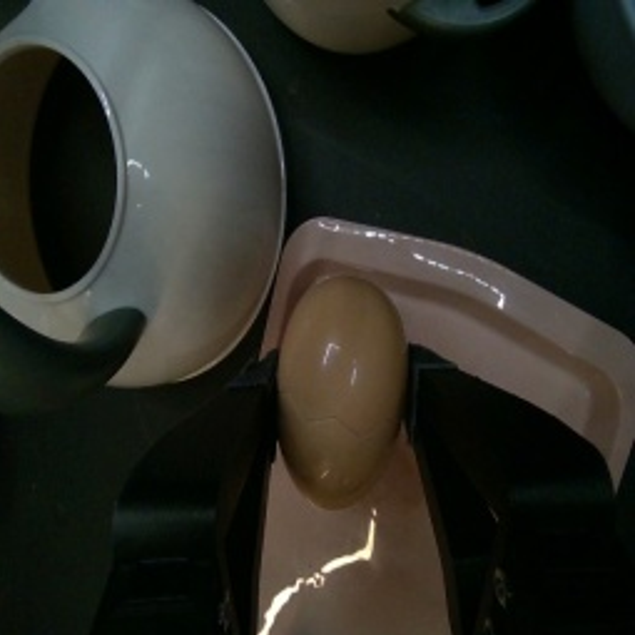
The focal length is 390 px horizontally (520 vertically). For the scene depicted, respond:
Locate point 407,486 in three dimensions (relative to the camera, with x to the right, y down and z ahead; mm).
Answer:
(44, 63, 194)

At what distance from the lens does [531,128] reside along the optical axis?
0.176 metres

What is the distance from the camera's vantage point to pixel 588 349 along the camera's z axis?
16.8 cm

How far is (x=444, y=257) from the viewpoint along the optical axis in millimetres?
178

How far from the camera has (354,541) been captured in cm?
20.2

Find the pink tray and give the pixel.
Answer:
(531, 337)

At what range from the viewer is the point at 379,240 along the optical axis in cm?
18.3

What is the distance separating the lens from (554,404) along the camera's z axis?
177 millimetres

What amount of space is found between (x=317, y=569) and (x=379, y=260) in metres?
0.126

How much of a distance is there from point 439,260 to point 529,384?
0.196 feet

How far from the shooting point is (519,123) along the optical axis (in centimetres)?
17.7

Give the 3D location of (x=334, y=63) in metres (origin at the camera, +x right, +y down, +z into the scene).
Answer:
(0.008, -0.093, 0.189)

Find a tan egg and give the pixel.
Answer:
(342,377)

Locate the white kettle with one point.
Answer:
[175,188]

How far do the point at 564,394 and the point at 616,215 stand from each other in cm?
6.4

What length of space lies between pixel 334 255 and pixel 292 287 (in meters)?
0.024

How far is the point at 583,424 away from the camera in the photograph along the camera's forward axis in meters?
0.176
